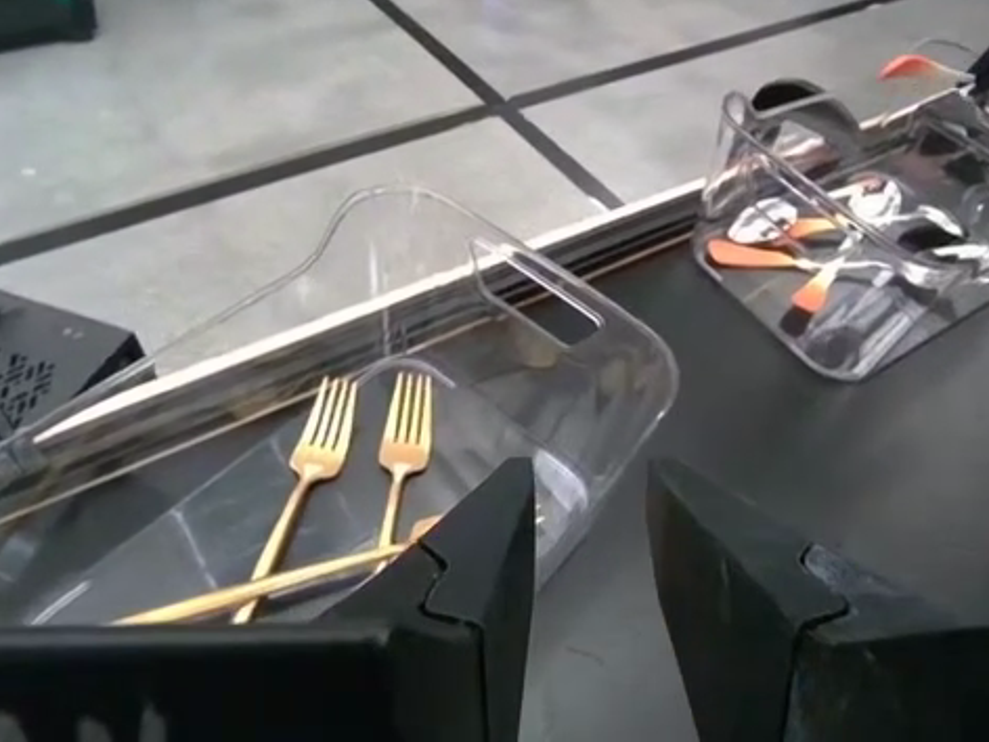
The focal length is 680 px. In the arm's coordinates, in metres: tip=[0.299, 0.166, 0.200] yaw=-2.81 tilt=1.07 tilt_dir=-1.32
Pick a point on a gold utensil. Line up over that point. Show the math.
Gold utensil: pixel (325, 437)
Spot straight below the gripper: below the picture
Gap right in the picture ≈ -0.087 m
Gap up in the picture ≈ 0.139 m
Picture right, in the arm's axes = (cos(yaw), sin(yaw)) = (cos(-2.81), sin(-2.81)) = (-0.946, -0.326)
Picture up, in the arm's axes = (-sin(yaw), cos(yaw)) = (0.326, -0.946)
Move = gap right × picture right + gap up × picture up = -0.087 × (-0.946, -0.326) + 0.139 × (0.326, -0.946) = (0.128, -0.103) m
New position = tip + move = (0.299, 0.166) + (0.128, -0.103) = (0.427, 0.063) m
Length of the move = √(0.128² + (-0.103)²) = 0.164 m
Lined up before moving (within 0.02 m)? 0.164 ≥ 0.02, so no
